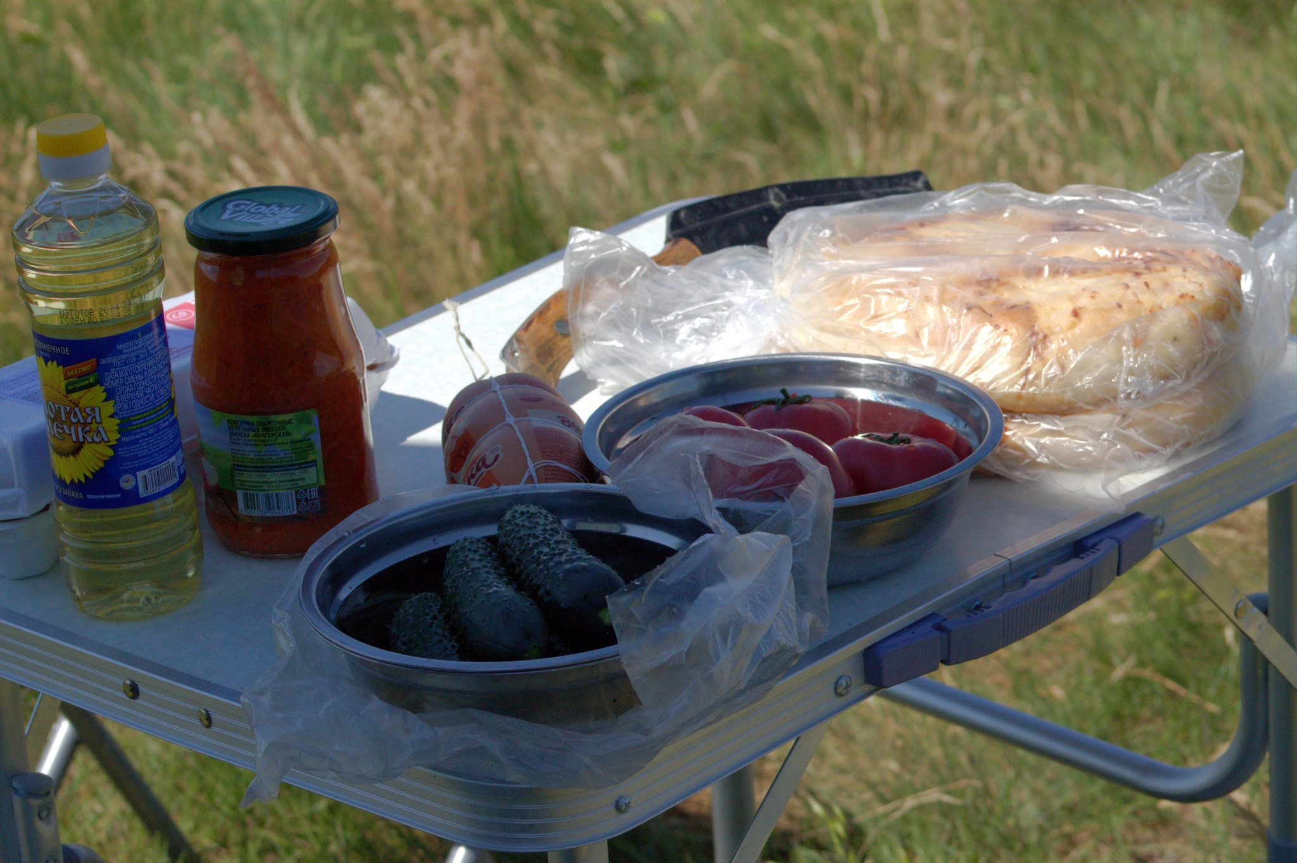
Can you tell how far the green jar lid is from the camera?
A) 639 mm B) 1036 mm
B) 1036 mm
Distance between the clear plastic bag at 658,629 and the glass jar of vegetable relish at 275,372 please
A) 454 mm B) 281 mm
B) 281 mm
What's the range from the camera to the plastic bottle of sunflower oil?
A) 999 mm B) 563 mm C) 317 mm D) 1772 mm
A) 999 mm
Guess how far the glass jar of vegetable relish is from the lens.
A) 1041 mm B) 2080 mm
A) 1041 mm
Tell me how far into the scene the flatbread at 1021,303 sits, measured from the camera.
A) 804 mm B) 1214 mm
B) 1214 mm
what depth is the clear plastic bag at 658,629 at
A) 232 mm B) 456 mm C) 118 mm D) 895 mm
D) 895 mm
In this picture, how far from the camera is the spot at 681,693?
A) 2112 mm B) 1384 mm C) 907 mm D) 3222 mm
C) 907 mm
